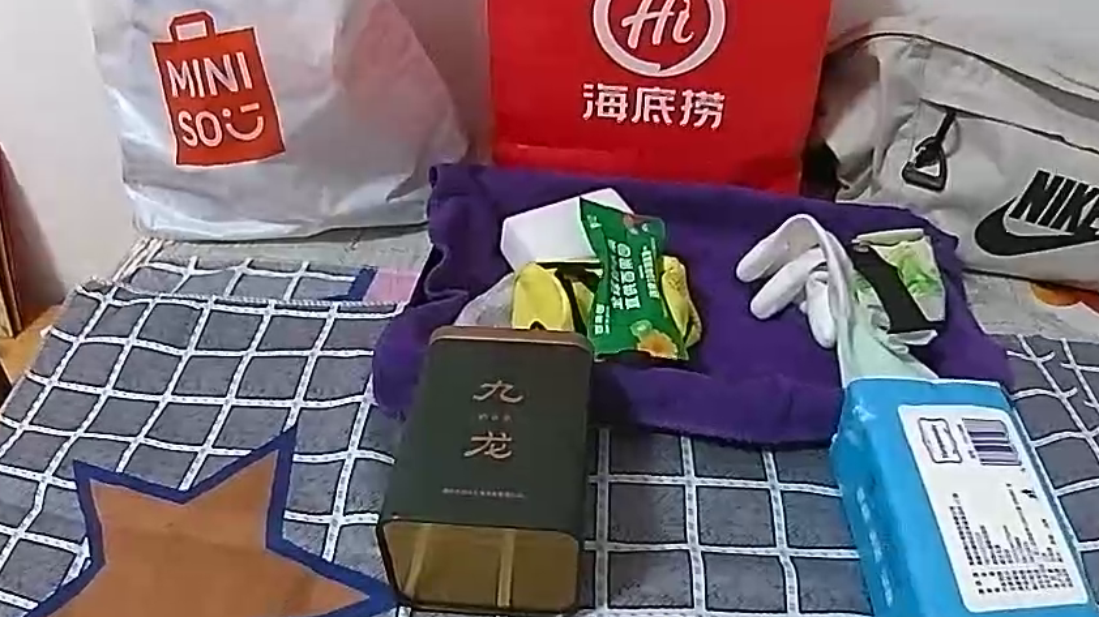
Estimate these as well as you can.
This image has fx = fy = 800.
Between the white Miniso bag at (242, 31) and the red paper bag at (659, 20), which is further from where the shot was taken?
The red paper bag
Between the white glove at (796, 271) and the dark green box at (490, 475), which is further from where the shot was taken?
The white glove
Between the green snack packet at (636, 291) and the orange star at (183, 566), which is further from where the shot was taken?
The green snack packet
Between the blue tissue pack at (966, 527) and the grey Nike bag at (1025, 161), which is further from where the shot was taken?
The grey Nike bag
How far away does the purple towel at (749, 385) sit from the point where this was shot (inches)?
Approx. 15.6 in
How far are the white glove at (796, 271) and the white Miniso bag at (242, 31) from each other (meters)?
Approx. 0.361 m
